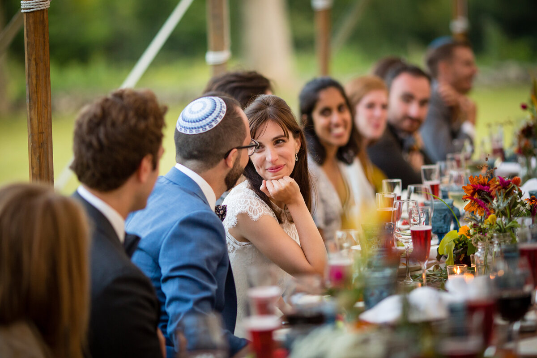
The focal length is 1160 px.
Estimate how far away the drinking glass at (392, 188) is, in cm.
599.6
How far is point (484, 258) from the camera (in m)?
3.553
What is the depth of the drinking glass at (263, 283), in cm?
252.0
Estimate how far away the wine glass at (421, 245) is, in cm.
407.8
